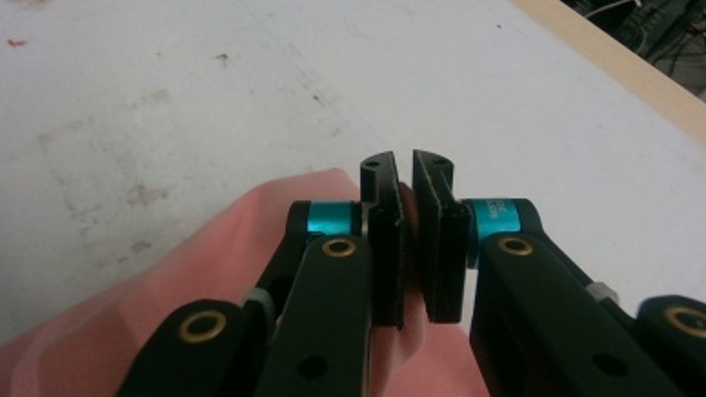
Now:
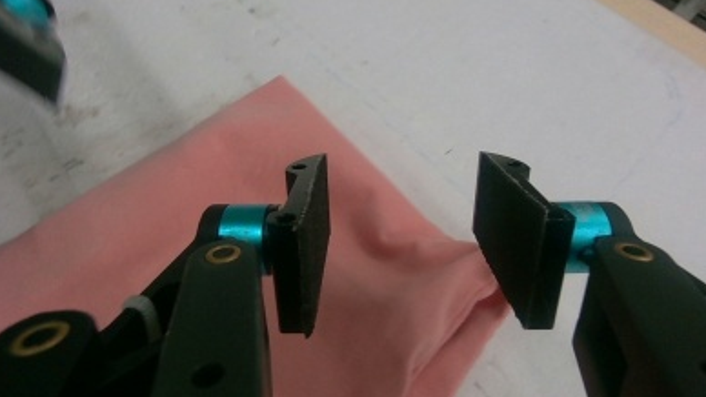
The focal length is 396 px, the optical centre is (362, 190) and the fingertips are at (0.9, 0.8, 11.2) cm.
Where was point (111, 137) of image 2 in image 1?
[178, 221]
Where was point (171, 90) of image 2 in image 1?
[236, 176]
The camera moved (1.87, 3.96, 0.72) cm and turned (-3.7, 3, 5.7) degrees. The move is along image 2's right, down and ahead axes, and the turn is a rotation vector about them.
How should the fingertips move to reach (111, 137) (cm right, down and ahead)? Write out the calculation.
In image 1: (178, 221)
Lens distortion: small
Corrected for the turn = (178, 221) rotated by (3.7, -3, -5.7) degrees = (156, 215)
Disparity in y = 215 - 137 = 78 px
Pixels from centre = 215 - 190 = 25 px
Depth = (focal length * move down - pixels from centre * move ahead) / disparity = (396 * 3.96 - 25 * 0.72) / 78 = (1568.16 - 18) / 78 = 1550.16 / 78 = 19.9 cm
Right of the camera = (x - centre x) * depth / focal length = (111 - 362) * 19.9 / 396 = -12.6 cm
Down from the camera = (y - centre y) * depth / focal length = (137 - 190) * 19.9 / 396 = -2.7 cm
Offset = (right, down, depth) - fingertips = (-12.6, -2.7, 19.9) - (0.9, 0.8, 11.2) = (-13.5, -3.5, 8.7) cm
Between the fingers? no
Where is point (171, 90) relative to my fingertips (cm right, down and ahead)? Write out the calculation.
In image 1: (236, 176)
Lens distortion: small
Corrected for the turn = (236, 176) rotated by (3.7, -3, -5.7) degrees = (210, 164)
Disparity in y = 164 - 90 = 74 px
Pixels from centre = 164 - 190 = -26 px
Depth = (focal length * move down - pixels from centre * move ahead) / disparity = (396 * 3.96 - (-26) * 0.72) / 74 = (1568.16 - (-18.72)) / 74 = 1586.88 / 74 = 21.4 cm
Right of the camera = (x - centre x) * depth / focal length = (171 - 362) * 21.4 / 396 = -10.3 cm
Down from the camera = (y - centre y) * depth / focal length = (90 - 190) * 21.4 / 396 = -5.4 cm
Offset = (right, down, depth) - fingertips = (-10.3, -5.4, 21.4) - (0.9, 0.8, 11.2) = (-11.2, -6.2, 10.2) cm
Between the fingers? no
